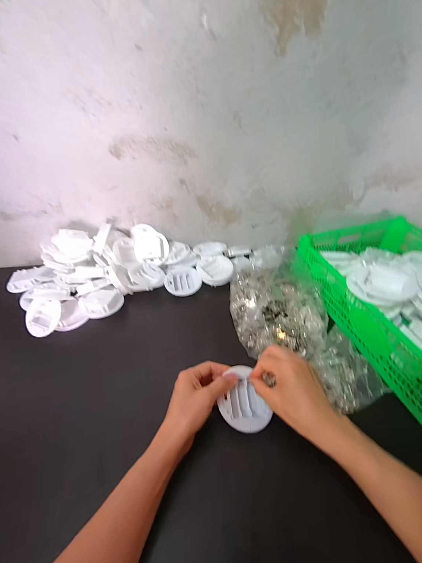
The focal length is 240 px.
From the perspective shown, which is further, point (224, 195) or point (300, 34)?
point (224, 195)

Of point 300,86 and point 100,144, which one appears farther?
point 100,144

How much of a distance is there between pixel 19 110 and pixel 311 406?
71.2 centimetres

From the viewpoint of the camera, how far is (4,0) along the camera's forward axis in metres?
0.37

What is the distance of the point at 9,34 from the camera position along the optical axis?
15.52 inches

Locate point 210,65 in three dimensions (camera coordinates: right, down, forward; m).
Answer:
(-0.001, -0.396, 0.423)

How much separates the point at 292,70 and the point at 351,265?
38.3cm

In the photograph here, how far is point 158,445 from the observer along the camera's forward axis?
0.30 metres

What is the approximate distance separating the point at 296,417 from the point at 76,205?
2.064 ft

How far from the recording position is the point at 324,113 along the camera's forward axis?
468 millimetres

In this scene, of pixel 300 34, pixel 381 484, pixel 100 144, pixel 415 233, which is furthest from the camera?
pixel 415 233

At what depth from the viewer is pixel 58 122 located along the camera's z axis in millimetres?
478

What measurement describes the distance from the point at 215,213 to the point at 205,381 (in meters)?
0.41

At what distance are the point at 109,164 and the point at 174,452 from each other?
0.55 metres

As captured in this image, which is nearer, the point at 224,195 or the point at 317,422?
the point at 317,422

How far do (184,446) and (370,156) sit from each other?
2.199 ft

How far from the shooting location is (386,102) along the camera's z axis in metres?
0.47

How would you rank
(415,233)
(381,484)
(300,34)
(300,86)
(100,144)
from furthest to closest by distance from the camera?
(415,233) → (100,144) → (300,86) → (300,34) → (381,484)

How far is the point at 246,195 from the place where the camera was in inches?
23.24

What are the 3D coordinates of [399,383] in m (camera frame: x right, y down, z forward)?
(0.299, 0.160, 0.386)

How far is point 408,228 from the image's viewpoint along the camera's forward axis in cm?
57.8

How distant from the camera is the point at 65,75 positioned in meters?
0.43

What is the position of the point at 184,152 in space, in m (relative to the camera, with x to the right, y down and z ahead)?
(-0.058, -0.284, 0.518)
